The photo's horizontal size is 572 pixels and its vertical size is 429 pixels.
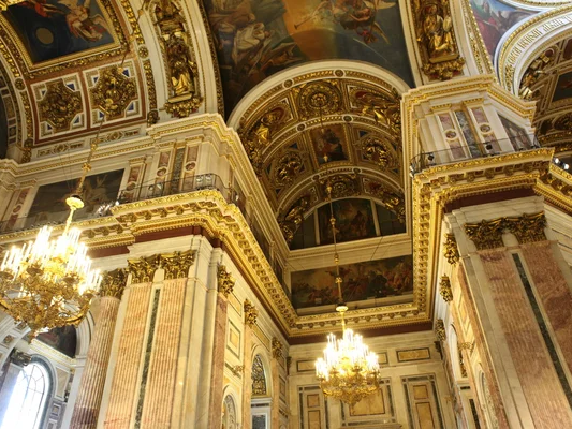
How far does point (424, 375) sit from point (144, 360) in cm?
860

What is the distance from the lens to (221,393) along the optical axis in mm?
8250

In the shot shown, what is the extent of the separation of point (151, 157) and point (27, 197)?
344 centimetres

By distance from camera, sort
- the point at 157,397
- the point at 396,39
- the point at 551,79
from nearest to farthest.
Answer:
the point at 157,397 → the point at 396,39 → the point at 551,79

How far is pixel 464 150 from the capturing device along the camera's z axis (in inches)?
371

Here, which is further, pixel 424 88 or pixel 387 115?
pixel 387 115

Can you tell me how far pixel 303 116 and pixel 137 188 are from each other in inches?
223

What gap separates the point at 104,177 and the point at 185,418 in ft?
21.8

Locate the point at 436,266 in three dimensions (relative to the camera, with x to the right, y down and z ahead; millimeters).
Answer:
(3458, 1199, 10697)

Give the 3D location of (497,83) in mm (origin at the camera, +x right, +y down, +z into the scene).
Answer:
(4946, -3078, 10903)

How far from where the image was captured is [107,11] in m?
11.3

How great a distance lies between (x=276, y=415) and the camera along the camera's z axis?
38.4ft

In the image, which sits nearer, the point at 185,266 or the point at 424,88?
the point at 185,266

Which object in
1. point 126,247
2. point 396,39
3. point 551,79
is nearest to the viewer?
point 126,247

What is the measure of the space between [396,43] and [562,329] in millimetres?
7751

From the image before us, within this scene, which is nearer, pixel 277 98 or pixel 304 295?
pixel 277 98

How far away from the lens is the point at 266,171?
573 inches

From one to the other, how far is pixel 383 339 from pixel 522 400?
24.1 ft

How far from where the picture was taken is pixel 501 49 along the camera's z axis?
41.5 feet

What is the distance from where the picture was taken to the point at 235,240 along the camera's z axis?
10.0 m

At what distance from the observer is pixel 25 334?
10161mm

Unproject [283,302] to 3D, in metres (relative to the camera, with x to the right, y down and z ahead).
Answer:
(-0.06, 2.54, 13.23)

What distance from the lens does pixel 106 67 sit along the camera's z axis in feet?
39.7
